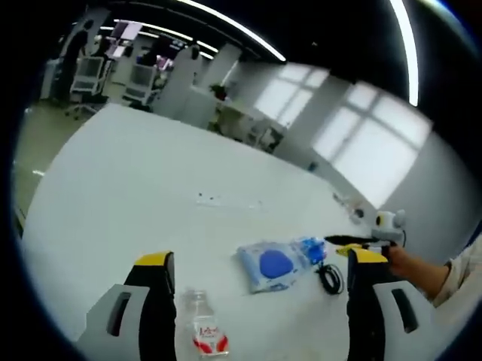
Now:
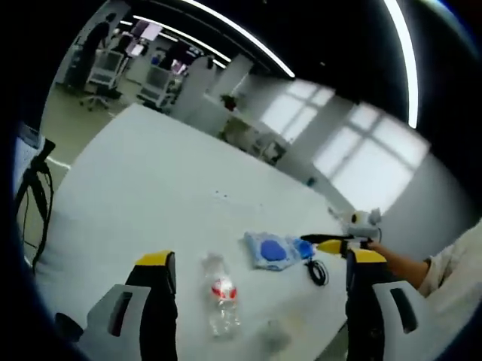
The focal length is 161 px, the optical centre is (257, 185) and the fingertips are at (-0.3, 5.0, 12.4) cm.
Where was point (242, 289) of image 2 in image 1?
[236, 322]
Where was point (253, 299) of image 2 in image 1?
[252, 334]
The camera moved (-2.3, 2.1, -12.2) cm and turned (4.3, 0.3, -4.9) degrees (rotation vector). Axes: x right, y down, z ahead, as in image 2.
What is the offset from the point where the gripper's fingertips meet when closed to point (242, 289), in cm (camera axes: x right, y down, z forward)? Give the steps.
Match in image 1: (236, 322)
Lens distortion: too large to triangulate
Estimated depth ~ 30.1 cm
Right of the camera ~ -3.3 cm
Down from the camera ~ 23.2 cm
Offset = (right, down, depth) - fingertips = (-3.3, 23.2, 30.1) - (-0.3, 5.0, 12.4) = (-3.0, 18.2, 17.7) cm
Between the fingers? no
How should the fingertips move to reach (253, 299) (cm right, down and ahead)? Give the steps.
Match in image 1: (252, 334)
Lens distortion: too large to triangulate
Estimated depth ~ 29.4 cm
Right of the camera ~ -0.8 cm
Down from the camera ~ 25.7 cm
Offset = (right, down, depth) - fingertips = (-0.8, 25.7, 29.4) - (-0.3, 5.0, 12.4) = (-0.5, 20.7, 17.0) cm
Between the fingers? no
